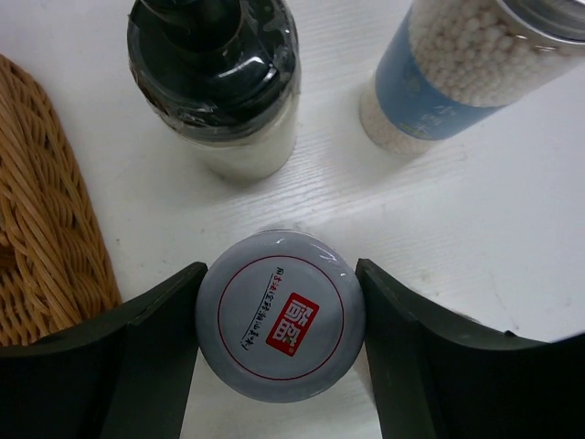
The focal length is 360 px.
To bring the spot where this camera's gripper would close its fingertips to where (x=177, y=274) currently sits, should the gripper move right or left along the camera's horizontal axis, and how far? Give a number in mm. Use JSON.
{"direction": "left", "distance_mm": 36}

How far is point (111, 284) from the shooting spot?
0.692ft

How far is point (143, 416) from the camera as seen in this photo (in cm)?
8.5

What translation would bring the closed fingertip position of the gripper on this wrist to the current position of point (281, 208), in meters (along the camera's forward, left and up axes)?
(0.076, 0.003, 0.028)

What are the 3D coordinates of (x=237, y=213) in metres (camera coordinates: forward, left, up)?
(0.225, 0.035, 0.006)

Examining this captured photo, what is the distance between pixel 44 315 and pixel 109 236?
0.230ft

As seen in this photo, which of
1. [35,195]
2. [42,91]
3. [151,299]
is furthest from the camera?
[42,91]

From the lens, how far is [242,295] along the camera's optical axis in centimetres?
11.9

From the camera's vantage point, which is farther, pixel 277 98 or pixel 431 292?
pixel 431 292

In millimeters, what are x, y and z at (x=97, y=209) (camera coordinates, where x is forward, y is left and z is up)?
(221, 122, 8)

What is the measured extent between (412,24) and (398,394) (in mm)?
128

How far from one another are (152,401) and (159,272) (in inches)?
5.52

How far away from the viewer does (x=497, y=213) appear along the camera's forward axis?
0.23 meters

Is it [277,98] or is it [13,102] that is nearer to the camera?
[277,98]

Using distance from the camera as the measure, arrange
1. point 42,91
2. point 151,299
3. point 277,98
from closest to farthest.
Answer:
1. point 151,299
2. point 277,98
3. point 42,91

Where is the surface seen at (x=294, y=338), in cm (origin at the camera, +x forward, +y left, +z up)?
(11.8, 0.0, -3.8)

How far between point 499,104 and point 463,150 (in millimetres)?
101

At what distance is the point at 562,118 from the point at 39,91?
0.33m

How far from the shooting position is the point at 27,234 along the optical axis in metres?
0.16

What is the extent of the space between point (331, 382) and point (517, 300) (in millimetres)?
170

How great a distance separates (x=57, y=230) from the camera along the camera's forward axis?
17.4cm

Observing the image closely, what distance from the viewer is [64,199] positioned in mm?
194

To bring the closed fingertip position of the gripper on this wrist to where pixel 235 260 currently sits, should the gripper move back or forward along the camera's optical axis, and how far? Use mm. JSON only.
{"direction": "back", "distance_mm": 29}

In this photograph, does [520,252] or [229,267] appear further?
[520,252]

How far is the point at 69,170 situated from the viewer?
208mm

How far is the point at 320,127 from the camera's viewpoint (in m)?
0.23

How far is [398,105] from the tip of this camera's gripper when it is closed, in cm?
9.4
